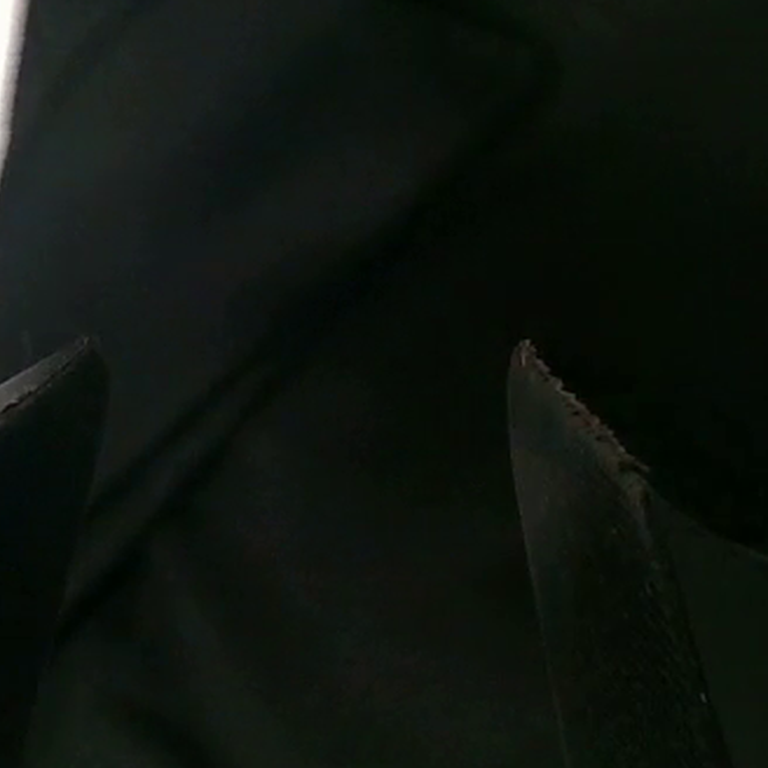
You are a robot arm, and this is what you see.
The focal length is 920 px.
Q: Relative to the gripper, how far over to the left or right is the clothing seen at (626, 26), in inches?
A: 2.0 inches right.
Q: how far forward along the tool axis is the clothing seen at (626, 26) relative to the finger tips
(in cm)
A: About 3.4 centimetres, forward only.
